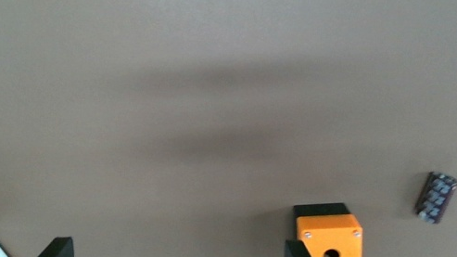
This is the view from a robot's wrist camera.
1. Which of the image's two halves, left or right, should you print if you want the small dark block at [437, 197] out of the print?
left
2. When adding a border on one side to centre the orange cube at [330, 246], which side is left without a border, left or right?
left
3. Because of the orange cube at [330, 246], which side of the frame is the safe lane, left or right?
left
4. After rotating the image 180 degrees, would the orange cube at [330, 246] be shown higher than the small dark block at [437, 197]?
yes
